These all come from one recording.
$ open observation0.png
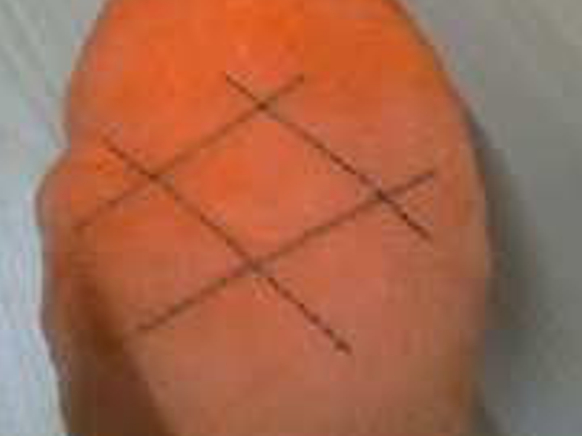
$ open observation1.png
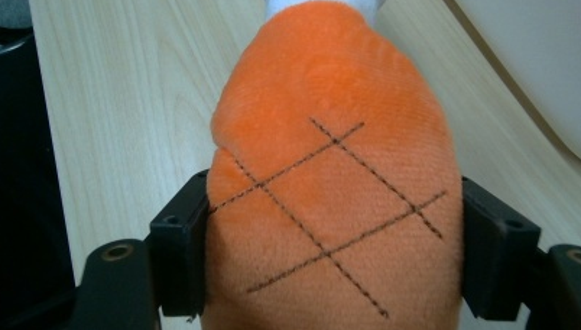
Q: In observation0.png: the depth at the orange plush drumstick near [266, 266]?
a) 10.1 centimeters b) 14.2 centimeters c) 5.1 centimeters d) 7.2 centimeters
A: a
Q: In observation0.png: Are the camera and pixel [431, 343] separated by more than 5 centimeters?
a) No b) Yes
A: b
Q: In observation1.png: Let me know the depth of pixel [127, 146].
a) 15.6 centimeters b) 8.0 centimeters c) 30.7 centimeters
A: a
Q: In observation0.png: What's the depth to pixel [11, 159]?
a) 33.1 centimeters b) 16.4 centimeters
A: b
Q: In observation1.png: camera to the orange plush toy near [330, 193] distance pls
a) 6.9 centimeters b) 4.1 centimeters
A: a
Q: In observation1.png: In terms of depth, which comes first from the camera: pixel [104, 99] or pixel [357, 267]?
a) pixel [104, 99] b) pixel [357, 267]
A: b
